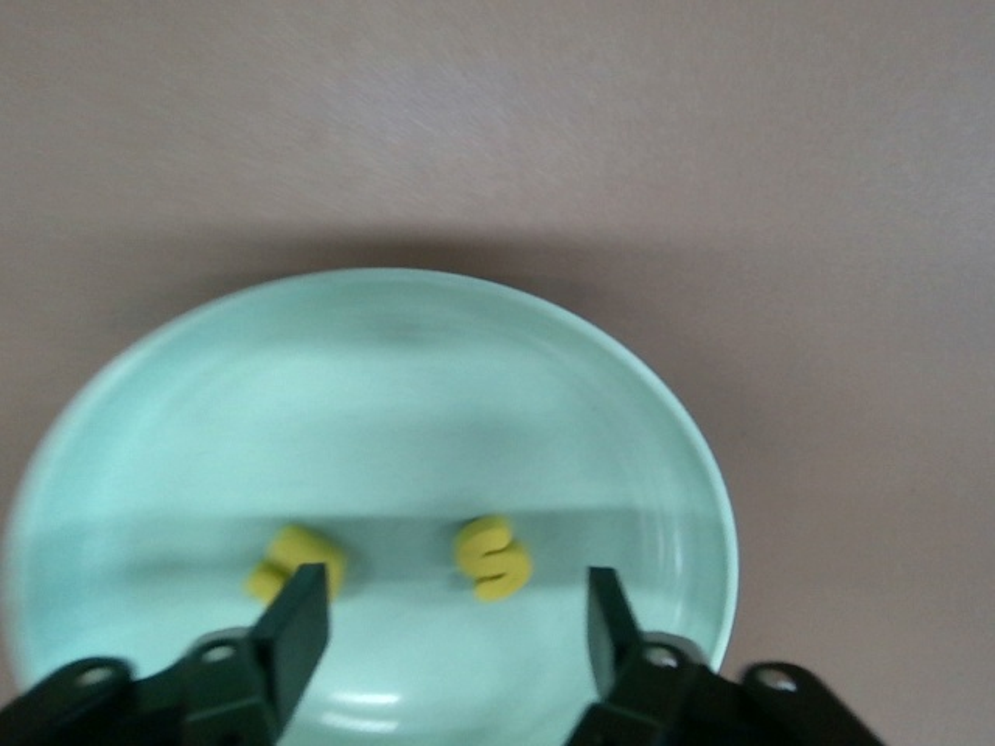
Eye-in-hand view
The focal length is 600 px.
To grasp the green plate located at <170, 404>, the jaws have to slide left.
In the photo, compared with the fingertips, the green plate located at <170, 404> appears higher.
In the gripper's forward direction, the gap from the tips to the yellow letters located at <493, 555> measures 20 millimeters.
